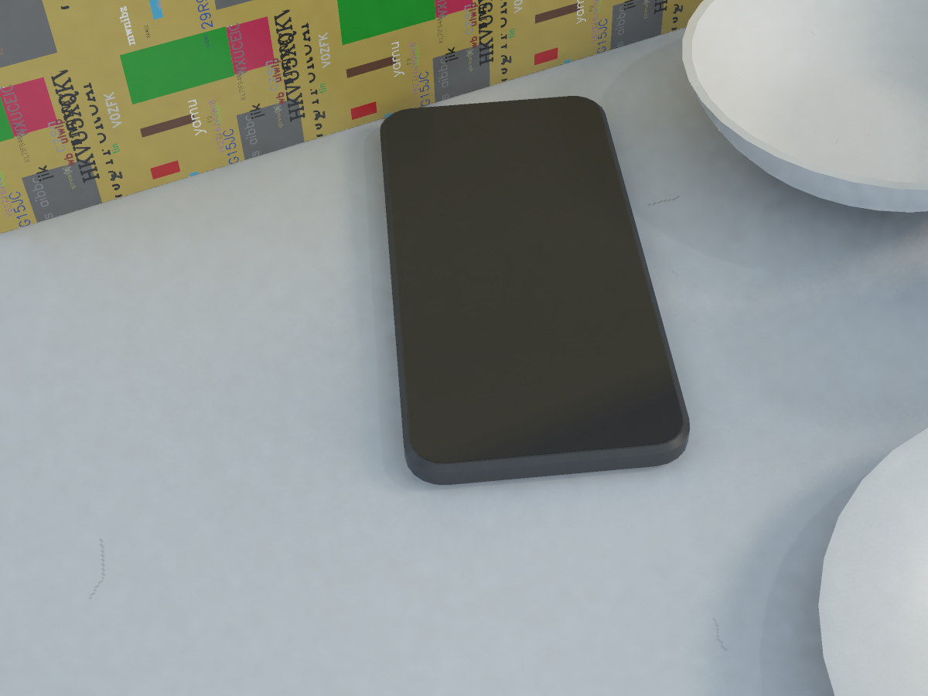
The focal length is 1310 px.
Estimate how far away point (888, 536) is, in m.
0.308
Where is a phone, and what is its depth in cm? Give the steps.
Position in the image: (522, 297)
Edges: (393, 299), (649, 277)
Size in the image = √((649 − 393)² + (299 − 277)²) = 257 px
Actual size ≈ 7.4 cm
Depth = focal length × actual size ÷ size in the image = 1310 × 7.4 ÷ 257 = 37.7 cm
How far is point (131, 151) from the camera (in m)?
0.410
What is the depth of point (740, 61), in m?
0.439
